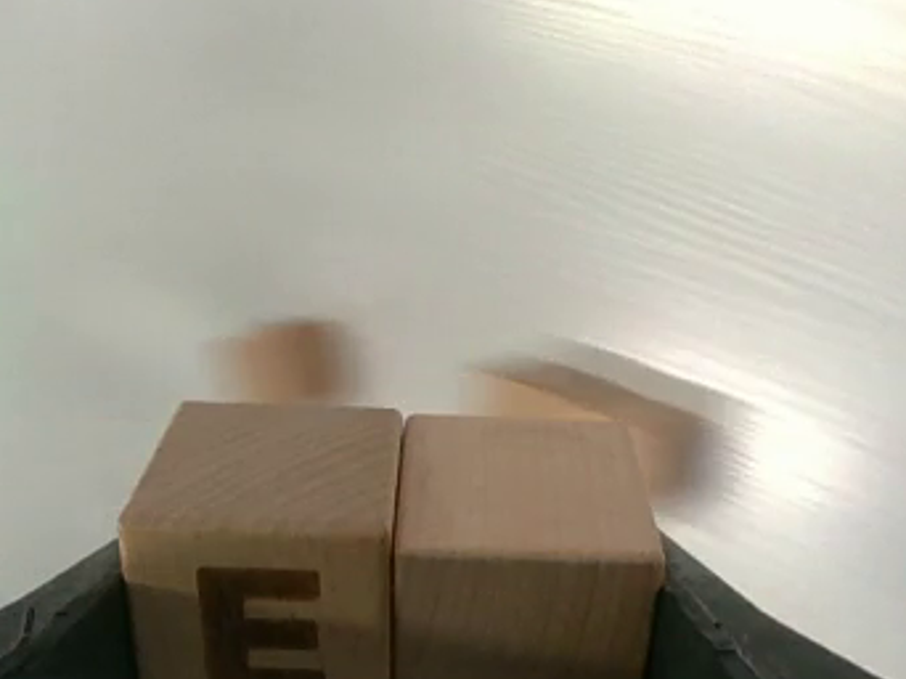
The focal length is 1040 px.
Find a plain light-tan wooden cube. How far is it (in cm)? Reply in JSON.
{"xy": [523, 576], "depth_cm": 11.7}
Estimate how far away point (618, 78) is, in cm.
30.2
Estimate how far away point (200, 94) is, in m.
0.406
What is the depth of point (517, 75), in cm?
32.1
